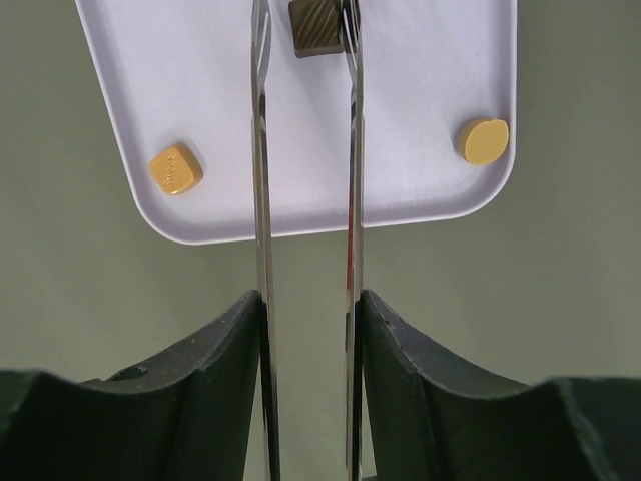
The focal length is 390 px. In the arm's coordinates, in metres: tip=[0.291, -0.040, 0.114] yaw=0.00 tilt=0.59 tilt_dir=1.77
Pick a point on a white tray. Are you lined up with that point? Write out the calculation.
White tray: at (422, 101)
Spot straight below the gripper: (333, 233)
Error right in the picture ≈ 0.047 m
Error up in the picture ≈ 0.075 m
Picture right, in the arm's axes = (cos(yaw), sin(yaw)) = (cos(0.00), sin(0.00)) = (1.000, 0.000)
Picture up, in the arm's axes = (-sin(yaw), cos(yaw)) = (0.000, 1.000)
Move = error right × picture right + error up × picture up = 0.047 × (1.000, 0.000) + 0.075 × (0.000, 1.000) = (0.047, 0.075) m
New position = tip + move = (0.291, -0.040) + (0.047, 0.075) = (0.338, 0.035) m
Length of the move = √(0.047² + 0.075²) = 0.089 m
Lined up (within 0.02 m)? 0.089 ≥ 0.02, so no
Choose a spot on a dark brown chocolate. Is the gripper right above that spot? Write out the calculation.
Dark brown chocolate: at (315, 29)
Spot straight below the gripper: (333, 233)
Error right in the picture ≈ -0.009 m
Error up in the picture ≈ 0.108 m
Picture right, in the arm's axes = (cos(yaw), sin(yaw)) = (cos(0.00), sin(0.00)) = (1.000, 0.000)
Picture up, in the arm's axes = (-sin(yaw), cos(yaw)) = (0.000, 1.000)
Move = error right × picture right + error up × picture up = -0.009 × (1.000, 0.000) + 0.108 × (0.000, 1.000) = (-0.009, 0.108) m
New position = tip + move = (0.291, -0.040) + (-0.009, 0.108) = (0.282, 0.068) m
Length of the move = √((-0.009)² + 0.108²) = 0.108 m
Lined up (within 0.02 m)? 0.108 ≥ 0.02, so no
